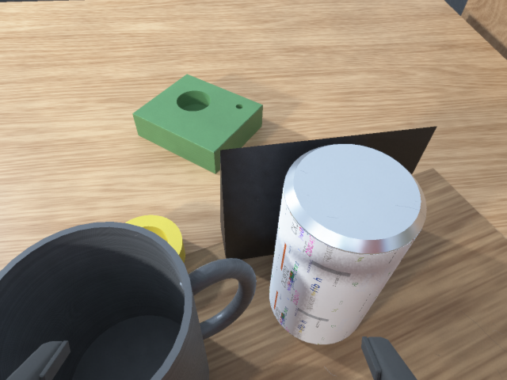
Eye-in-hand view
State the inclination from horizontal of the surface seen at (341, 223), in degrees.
0
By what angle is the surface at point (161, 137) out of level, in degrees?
90
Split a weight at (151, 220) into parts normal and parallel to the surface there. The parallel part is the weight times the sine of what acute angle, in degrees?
0
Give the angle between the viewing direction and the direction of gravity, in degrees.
40
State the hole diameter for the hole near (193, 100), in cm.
3
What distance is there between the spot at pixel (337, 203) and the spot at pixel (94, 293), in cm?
14
